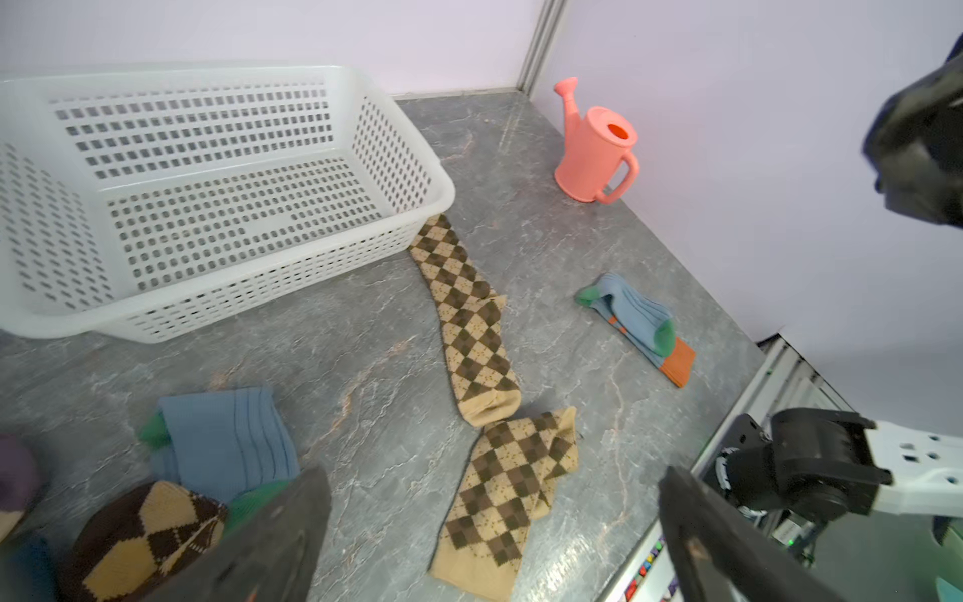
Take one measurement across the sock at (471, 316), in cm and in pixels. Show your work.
Real span ≈ 7.7 cm
Opposite edges: (441, 326), (503, 307)
Apparent span = √((503 - 441)² + (326 - 307)²) = 65 px
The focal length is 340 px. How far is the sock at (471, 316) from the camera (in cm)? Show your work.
Depth = focal length × real span / apparent span = 340 × 7.7 / 65 = 40.3 cm
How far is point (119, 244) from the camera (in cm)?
33.9
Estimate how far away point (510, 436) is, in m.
0.353
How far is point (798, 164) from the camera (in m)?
0.502
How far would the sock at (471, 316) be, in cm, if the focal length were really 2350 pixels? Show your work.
Depth = focal length × real span / apparent span = 2350 × 7.7 / 65 = 278.4 cm
